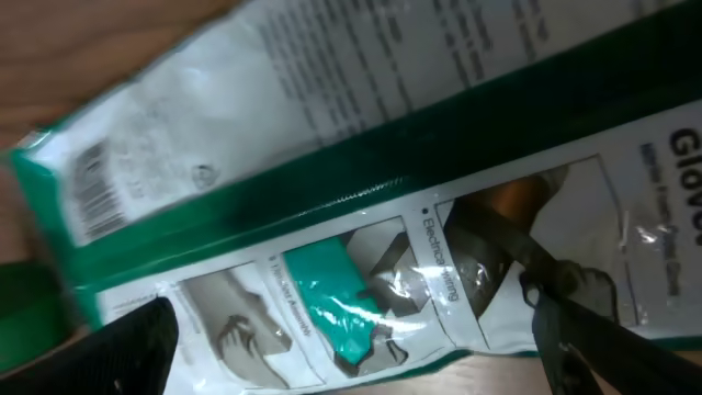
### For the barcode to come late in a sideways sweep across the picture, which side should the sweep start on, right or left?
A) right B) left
A

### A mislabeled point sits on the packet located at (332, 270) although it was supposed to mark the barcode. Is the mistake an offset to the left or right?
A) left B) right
B

